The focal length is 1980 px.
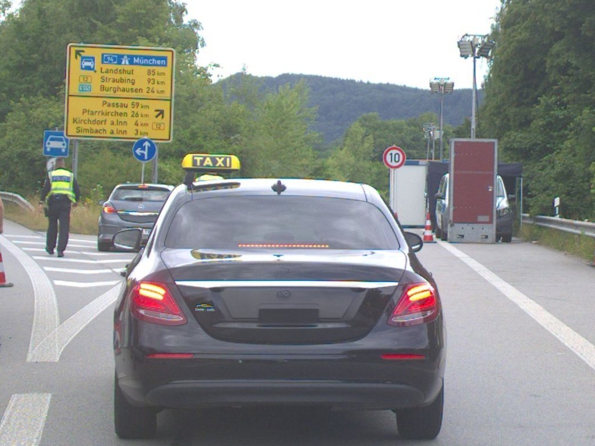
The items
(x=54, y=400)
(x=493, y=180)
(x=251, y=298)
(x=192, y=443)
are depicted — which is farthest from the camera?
(x=493, y=180)

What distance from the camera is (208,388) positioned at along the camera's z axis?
32.9 ft

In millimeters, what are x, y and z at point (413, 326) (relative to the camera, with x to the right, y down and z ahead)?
(593, 527, 10158)

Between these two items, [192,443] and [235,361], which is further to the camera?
[192,443]

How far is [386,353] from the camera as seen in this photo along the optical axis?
398 inches

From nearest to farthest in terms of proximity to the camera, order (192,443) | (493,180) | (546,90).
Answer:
(192,443), (493,180), (546,90)

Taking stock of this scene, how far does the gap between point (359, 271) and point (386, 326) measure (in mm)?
307

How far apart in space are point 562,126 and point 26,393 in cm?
5473

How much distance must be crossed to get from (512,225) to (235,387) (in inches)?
1629

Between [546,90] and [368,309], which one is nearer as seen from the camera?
[368,309]

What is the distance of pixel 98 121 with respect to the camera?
61346mm

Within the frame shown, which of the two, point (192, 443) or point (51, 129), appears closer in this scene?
point (192, 443)

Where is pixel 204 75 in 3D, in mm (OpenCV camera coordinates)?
(-3494, -5557, 75069)

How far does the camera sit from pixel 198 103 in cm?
7475

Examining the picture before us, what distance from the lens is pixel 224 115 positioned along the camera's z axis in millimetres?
71239

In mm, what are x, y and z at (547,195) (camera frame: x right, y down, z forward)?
(7302, -800, 57726)

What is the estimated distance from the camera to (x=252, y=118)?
72907mm

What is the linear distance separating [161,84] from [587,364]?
46.3 m

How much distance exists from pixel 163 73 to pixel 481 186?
14280 millimetres

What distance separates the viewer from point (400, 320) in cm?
1013

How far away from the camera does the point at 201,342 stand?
1013 centimetres

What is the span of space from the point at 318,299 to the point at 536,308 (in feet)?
43.4

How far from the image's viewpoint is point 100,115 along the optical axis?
61362mm
